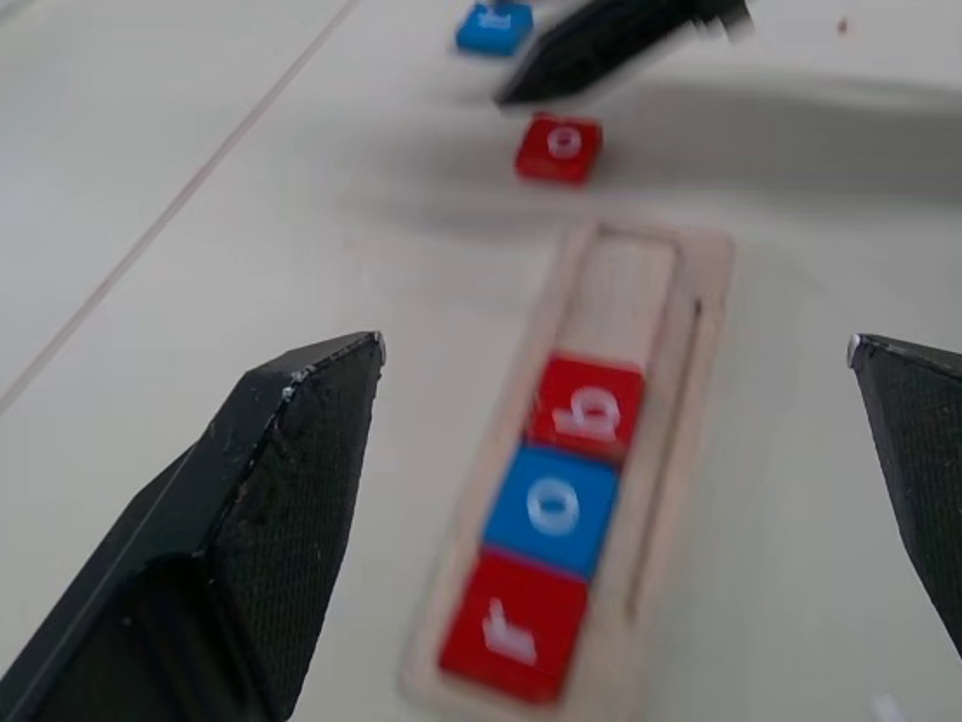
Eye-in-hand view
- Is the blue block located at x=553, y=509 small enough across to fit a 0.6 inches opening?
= No
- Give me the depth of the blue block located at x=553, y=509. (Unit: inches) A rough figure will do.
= 7
